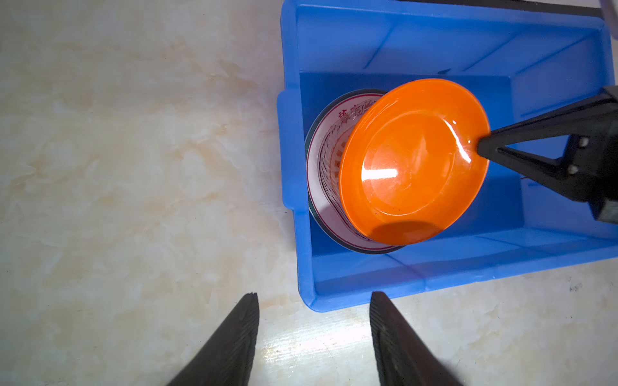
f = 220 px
Lateral offset direction of the orange plate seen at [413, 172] relative to the TCP: left or right?
A) right
B) left
Answer: A
Would the orange plate remain out ahead of the end effector after it moves 8cm forward?
A) Yes
B) No
Answer: A
Tell me which way, left or right, the TCP should go for the plastic bin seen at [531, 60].
A) right
B) left
Answer: A
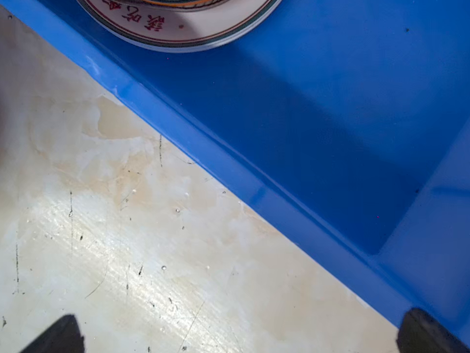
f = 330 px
Lateral offset direction of the blue bin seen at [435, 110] relative to the TCP: left or right?
A) left
B) right
Answer: B
Would the white plate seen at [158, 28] remain out ahead of the end effector after it moves 8cm forward?
A) Yes
B) No
Answer: A
Tell me which way, left or right, the TCP should go for the white plate.
A) right
B) left
Answer: B
